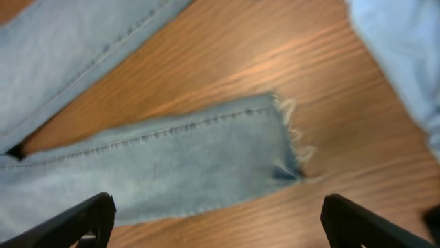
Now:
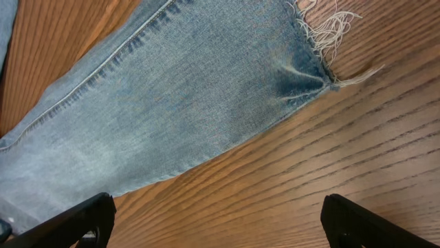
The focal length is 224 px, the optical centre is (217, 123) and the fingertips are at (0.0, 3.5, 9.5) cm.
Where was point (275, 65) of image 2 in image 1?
[274, 162]
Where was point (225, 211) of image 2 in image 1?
[218, 247]
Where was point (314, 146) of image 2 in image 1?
[286, 211]
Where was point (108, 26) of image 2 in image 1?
[172, 109]
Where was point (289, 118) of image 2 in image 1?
[276, 192]
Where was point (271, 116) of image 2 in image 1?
[266, 189]
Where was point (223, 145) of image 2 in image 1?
[232, 201]
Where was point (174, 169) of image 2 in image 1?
[190, 211]
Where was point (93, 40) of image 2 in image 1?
[157, 112]
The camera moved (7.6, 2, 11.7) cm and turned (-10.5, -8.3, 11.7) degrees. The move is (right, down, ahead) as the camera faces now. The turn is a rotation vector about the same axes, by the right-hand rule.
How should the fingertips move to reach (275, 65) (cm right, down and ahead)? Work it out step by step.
Match in image 1: (274, 162)
Lens distortion: small
With the camera's turn undone = (274, 162) rotated by (10.5, 8.3, -11.7) degrees = (312, 105)
Parallax in y = 105 − 65 = 40 px
Pixels from centre = 105 − 123 = -18 px
Depth = (focal length × move down − pixels from centre × move ahead) ÷ parallax = (224 × 2 − (-18) × 11.7) ÷ 40 = (448 − (-210.6)) ÷ 40 = 658.6 ÷ 40 = 16.5 cm
Right of the camera = (x − centre x) × depth ÷ focal length = (275 − 217) × 16.5 ÷ 224 = 4.3 cm
Down from the camera = (y − centre y) × depth ÷ focal length = (65 − 123) × 16.5 ÷ 224 = -4.3 cm
From the fingertips = (right, down, depth) − fingertips = (4.3, -4.3, 16.5) − (0.0, 3.5, 9.5) = (4.3, -7.8, 7.0) cm
Would the fingertips close on that exact spot? no
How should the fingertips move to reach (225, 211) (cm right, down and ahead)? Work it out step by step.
Match in image 1: (218, 247)
Lens distortion: small
With the camera's turn undone = (218, 247) rotated by (10.5, 8.3, -11.7) degrees = (269, 194)
Parallax in x = 269 − 225 = 44 px
Pixels from centre = 269 − 217 = 52 px
Depth = (focal length × move right − pixels from centre × move ahead) ÷ parallax = (224 × 7.6 − 52 × 11.7) ÷ 44 = (1702.4 − 608.4) ÷ 44 = 1094 ÷ 44 = 24.9 cm
Right of the camera ≈ 0.9 cm
Down from the camera ≈ 9.9 cm
From the fingertips = (right, down, depth) − fingertips = (0.9, 9.9, 24.9) − (0.0, 3.5, 9.5) = (0.9, 6.4, 15.4) cm
Would the fingertips close on that exact spot? no
